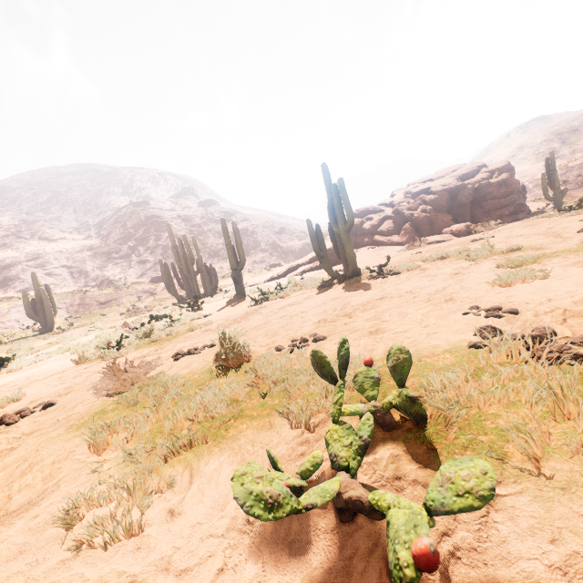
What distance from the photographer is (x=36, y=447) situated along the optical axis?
8.80 ft

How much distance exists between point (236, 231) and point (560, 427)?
12338mm

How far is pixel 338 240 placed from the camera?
968cm

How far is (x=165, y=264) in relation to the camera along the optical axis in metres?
20.0

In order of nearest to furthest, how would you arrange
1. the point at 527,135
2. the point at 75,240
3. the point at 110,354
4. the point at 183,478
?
the point at 183,478, the point at 110,354, the point at 75,240, the point at 527,135

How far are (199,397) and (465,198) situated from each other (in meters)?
19.3

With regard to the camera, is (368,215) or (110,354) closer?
(110,354)

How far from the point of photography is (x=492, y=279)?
186 inches

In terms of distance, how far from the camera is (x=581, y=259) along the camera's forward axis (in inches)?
178

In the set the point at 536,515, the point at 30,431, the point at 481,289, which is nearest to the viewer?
the point at 536,515

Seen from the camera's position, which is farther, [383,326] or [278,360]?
[383,326]

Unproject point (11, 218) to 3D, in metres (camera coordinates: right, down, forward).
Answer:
(-61.26, -16.04, 63.75)

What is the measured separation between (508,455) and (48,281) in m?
56.3

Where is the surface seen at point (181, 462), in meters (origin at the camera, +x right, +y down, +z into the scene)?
(-0.70, 1.09, 1.87)

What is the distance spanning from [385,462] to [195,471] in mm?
1123

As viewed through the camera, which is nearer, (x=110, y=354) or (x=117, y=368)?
(x=117, y=368)

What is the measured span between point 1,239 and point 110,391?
7599 cm

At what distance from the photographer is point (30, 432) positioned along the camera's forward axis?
3.03 m

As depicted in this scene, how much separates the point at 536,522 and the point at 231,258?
1239cm

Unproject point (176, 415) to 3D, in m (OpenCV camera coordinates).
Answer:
(-0.94, 1.02, 2.39)

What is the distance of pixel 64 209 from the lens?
68.6m

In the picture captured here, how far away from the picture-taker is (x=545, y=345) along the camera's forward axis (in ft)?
6.43

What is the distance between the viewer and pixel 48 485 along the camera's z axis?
6.57 feet
